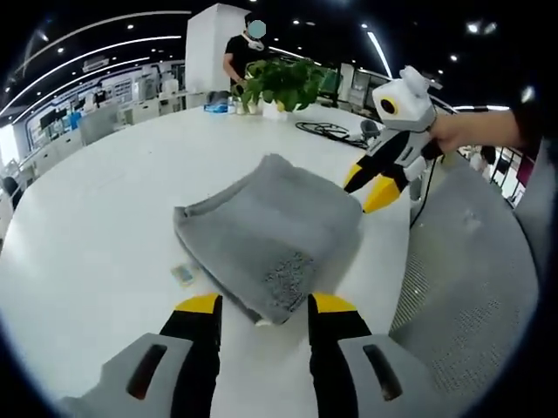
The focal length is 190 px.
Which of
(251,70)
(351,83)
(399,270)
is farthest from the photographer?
(351,83)

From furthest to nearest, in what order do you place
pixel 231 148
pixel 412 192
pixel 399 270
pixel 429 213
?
pixel 412 192
pixel 231 148
pixel 429 213
pixel 399 270

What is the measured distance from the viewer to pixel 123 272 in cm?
15.3

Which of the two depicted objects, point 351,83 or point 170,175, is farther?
point 351,83

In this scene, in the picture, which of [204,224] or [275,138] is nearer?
[204,224]

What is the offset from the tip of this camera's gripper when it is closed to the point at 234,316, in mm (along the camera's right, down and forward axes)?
(-31, 43, 20)

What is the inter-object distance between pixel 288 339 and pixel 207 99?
3.521 ft

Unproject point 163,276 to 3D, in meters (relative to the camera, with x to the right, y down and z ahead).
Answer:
(-0.115, 0.068, 0.163)

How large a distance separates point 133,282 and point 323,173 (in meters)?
0.375

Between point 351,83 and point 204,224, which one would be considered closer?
point 204,224

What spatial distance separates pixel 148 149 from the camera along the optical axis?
1.374 ft

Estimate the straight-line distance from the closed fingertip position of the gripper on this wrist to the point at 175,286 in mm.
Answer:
103

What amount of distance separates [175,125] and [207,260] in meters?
0.680

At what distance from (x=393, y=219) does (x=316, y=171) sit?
0.608ft

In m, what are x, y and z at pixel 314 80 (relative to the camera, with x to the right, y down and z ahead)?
(0.165, -0.519, 0.579)

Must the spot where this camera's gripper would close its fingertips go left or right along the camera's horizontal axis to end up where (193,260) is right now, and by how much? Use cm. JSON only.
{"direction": "left", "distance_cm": 8.2}

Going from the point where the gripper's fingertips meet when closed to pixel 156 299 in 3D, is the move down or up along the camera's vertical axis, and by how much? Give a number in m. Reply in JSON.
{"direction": "down", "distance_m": 0.036}

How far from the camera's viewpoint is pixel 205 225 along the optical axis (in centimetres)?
18.2

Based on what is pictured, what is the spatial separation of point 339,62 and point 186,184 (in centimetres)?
209.6

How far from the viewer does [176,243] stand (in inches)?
7.79

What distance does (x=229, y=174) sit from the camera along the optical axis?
0.329 m

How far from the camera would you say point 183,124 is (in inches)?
24.66

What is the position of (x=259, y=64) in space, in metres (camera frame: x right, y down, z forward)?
(-0.055, -0.625, 0.598)

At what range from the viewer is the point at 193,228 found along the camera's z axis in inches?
7.08

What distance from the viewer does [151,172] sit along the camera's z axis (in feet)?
1.049

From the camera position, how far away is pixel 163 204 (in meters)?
0.250

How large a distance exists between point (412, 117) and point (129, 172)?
0.520 meters
